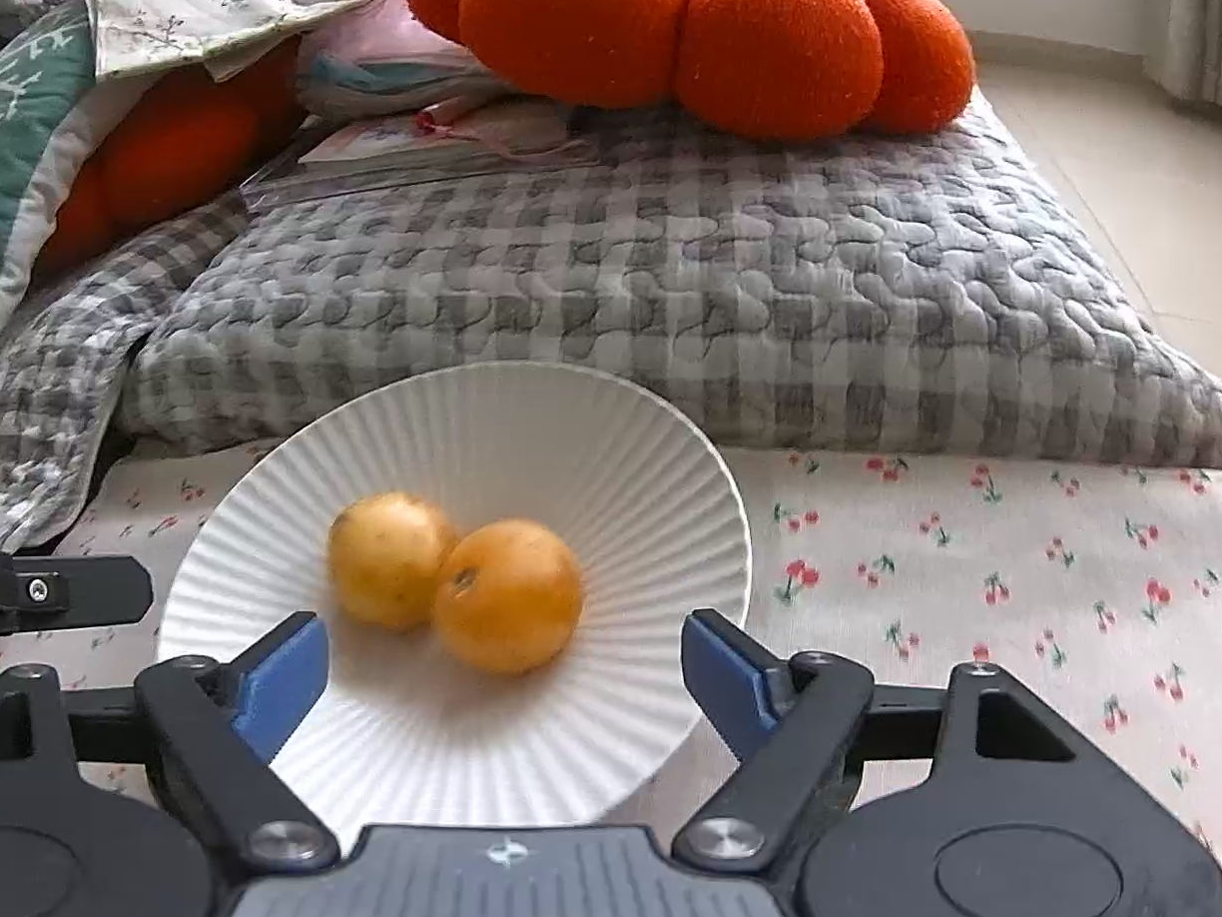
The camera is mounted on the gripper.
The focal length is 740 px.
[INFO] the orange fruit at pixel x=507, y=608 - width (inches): 1.8
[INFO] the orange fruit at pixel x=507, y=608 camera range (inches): 8.9
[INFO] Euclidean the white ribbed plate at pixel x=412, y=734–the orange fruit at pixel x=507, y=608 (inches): 2.2
